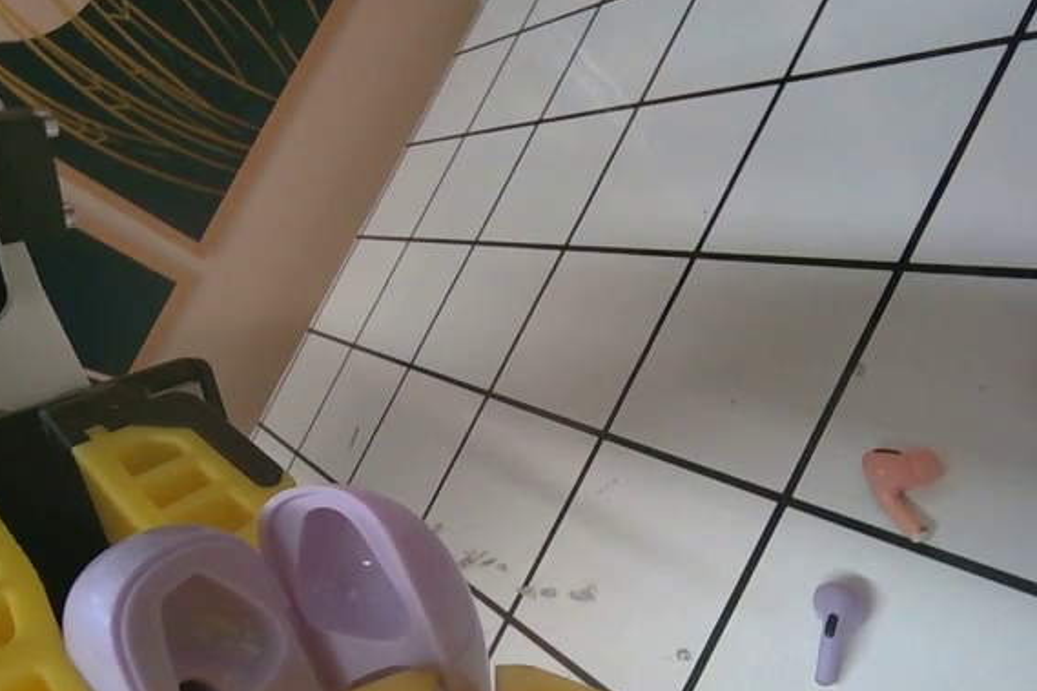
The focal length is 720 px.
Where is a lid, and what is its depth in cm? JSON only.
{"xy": [367, 578], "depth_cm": 9.1}
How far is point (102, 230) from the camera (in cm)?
63.5
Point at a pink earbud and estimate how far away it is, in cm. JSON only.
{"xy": [901, 484], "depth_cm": 23.5}
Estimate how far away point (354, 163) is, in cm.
72.8
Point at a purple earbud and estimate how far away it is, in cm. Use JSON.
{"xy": [831, 626], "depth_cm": 22.7}
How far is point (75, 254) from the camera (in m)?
0.629
